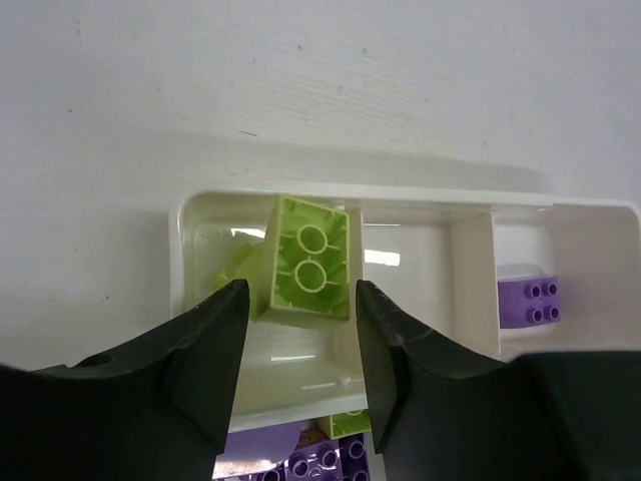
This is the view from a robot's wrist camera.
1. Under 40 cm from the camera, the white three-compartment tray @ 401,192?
yes
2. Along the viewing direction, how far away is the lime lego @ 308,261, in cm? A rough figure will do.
The depth is 14 cm.
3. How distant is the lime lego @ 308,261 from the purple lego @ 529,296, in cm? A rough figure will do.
Around 19 cm, point to point.
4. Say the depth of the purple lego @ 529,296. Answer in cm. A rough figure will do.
Depth: 26 cm.
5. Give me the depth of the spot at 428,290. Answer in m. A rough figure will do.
Maybe 0.26 m.
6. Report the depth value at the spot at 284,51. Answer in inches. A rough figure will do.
Roughly 9 in.
